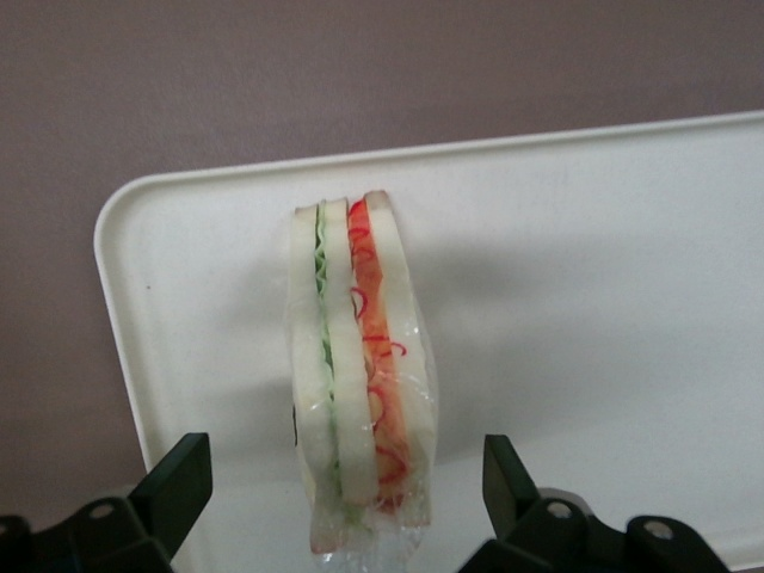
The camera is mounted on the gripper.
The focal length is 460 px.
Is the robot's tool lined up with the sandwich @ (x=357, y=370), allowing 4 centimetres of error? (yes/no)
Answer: yes
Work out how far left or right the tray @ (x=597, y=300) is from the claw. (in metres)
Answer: 0.128 metres right, roughly.
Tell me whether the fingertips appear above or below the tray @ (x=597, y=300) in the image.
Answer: In the image, the fingertips are below the tray @ (x=597, y=300).
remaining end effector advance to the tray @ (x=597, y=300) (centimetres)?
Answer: 9.3 centimetres.
